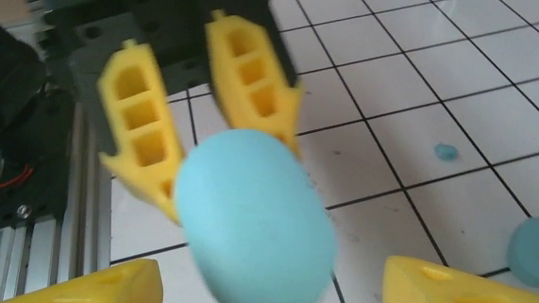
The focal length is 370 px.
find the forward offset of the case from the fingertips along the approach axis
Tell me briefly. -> 16.7 centimetres ahead.
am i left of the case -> yep
